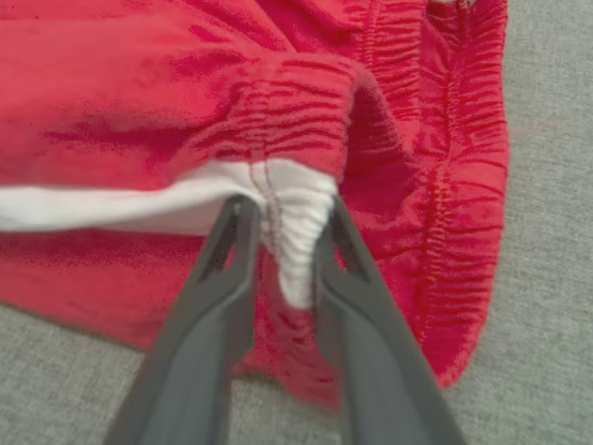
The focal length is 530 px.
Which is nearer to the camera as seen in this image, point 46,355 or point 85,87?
point 85,87

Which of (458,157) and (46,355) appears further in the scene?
(458,157)

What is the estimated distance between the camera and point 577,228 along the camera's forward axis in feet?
0.504

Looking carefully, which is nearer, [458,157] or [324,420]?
[324,420]

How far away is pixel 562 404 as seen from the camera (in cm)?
12.7

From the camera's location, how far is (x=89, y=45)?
115 millimetres

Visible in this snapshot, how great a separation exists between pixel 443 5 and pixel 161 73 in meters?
0.125

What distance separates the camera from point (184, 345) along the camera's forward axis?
6.9cm

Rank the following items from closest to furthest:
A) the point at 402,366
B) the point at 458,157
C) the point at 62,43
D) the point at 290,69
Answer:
the point at 402,366, the point at 290,69, the point at 62,43, the point at 458,157

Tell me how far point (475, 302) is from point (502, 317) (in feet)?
0.068

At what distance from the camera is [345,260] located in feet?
0.286

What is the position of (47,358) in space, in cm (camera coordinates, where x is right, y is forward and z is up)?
(-6.0, 12.9, -3.3)

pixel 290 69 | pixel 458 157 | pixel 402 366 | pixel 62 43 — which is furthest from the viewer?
pixel 458 157

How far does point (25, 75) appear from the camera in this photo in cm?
11.6

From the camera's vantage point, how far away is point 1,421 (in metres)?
0.120

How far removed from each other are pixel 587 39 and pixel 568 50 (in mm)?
14

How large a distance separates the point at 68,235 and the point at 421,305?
0.086 meters

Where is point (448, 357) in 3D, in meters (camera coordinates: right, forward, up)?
(0.032, 0.117, -0.028)

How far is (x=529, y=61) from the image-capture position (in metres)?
0.199

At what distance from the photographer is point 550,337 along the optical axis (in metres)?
0.135

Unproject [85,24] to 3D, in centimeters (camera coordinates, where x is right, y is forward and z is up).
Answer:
(-5.2, 12.3, 4.9)

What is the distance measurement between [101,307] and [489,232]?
0.304ft

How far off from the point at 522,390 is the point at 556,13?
0.169 m
